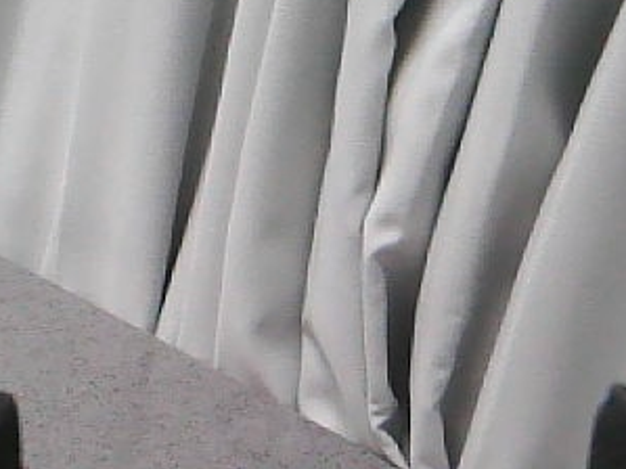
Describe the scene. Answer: A pale curtain hangs in loose, uneven folds across most of the view. A greyish, speckled surface slopes across the lower left, and dark gripper tips show at the bottom left and right edges.
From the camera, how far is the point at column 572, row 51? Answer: 20.7 in or so.
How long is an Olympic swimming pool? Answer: 50 metres
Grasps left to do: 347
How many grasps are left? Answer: 347 grasps
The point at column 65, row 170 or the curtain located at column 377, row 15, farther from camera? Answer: The more distant is the point at column 65, row 170.
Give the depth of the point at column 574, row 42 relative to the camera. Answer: Approximately 20.6 in.
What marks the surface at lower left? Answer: Small dark speckles
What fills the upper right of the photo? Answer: It's a pale grey or white curtain hanging in folds.
